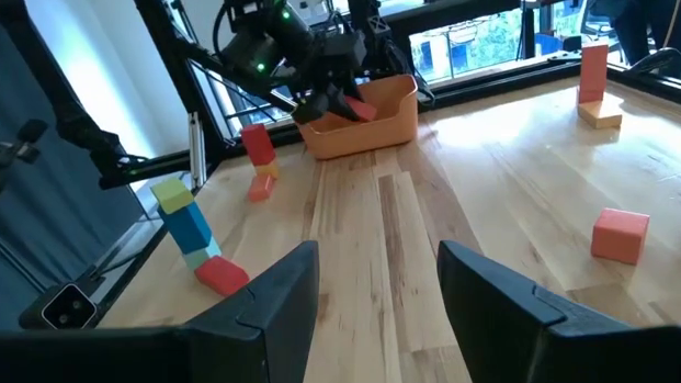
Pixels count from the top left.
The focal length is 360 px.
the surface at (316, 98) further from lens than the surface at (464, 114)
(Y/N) N
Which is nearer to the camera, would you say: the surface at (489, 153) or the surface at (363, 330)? The surface at (363, 330) is nearer.
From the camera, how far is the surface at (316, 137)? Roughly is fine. Roughly 57 centimetres from the viewpoint.
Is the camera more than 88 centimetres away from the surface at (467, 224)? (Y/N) N
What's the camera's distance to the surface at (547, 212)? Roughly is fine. Roughly 35 centimetres.
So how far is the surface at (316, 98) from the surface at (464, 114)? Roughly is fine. It comes to 27 centimetres.
